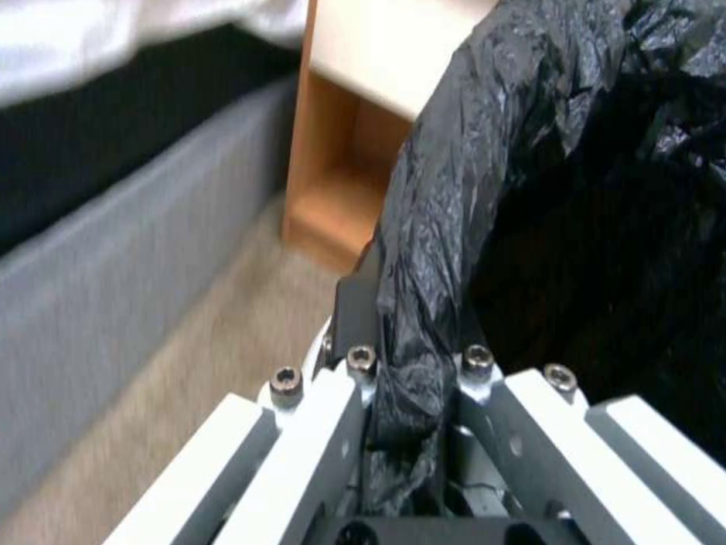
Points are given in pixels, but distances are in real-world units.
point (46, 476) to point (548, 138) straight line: 53 centimetres
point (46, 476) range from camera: 41 centimetres
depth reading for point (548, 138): 14 centimetres
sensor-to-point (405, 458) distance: 9 centimetres
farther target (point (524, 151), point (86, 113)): point (86, 113)
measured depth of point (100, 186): 41 centimetres
